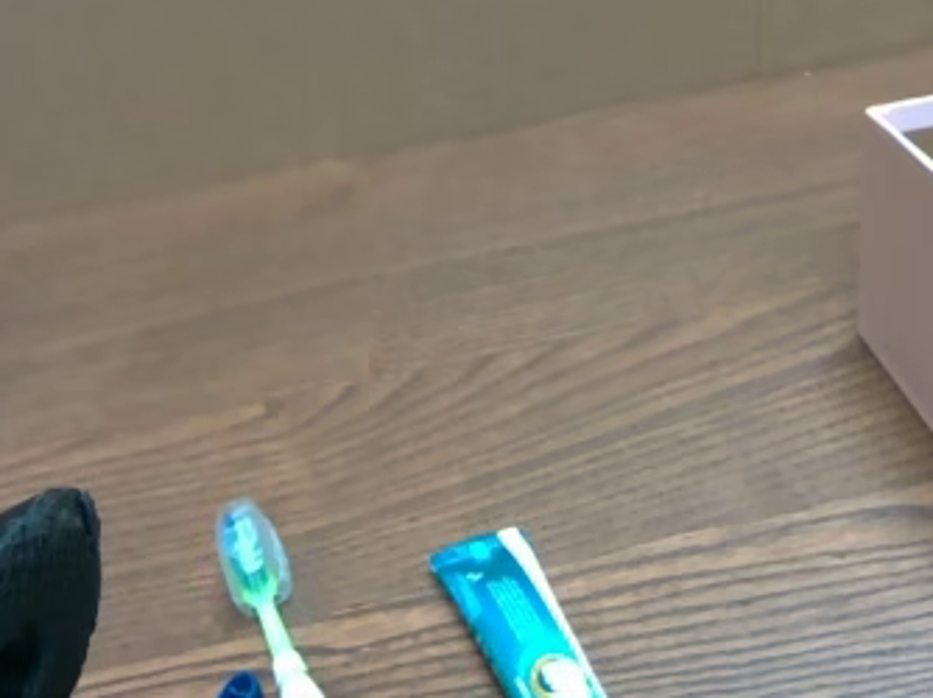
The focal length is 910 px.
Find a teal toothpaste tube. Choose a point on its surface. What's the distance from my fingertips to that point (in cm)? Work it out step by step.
Where the fingertips would meet: at (541, 536), depth: about 9.5 cm
Teal toothpaste tube: at (487, 570), depth: about 29.0 cm
Ahead = object depth - fingertip depth = 29.0 - 9.5 = 19.5 cm
Right of the fingertips: about -1.9 cm
Down from the fingertips: about 8.0 cm
Distance = sqrt(ahead^2 + right^2 + down^2) = sqrt(19.5^2 + (-1.9)^2 + 8.0^2) = 21.2 cm
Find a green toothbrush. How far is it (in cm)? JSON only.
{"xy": [252, 557], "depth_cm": 29.7}
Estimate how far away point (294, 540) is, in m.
0.33
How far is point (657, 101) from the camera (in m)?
0.62
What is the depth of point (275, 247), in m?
0.52
